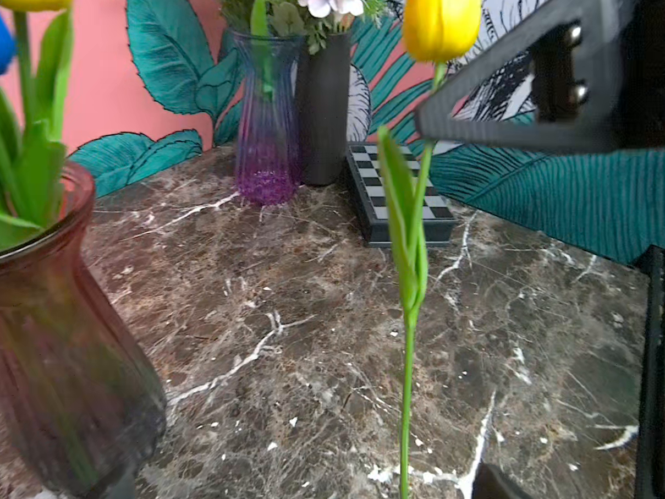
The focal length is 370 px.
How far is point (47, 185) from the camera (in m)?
0.152
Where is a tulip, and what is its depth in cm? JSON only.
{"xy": [440, 21], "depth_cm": 15.3}
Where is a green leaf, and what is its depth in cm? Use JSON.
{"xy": [165, 33], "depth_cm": 60.3}
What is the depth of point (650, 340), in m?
0.425
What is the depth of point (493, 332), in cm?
42.3
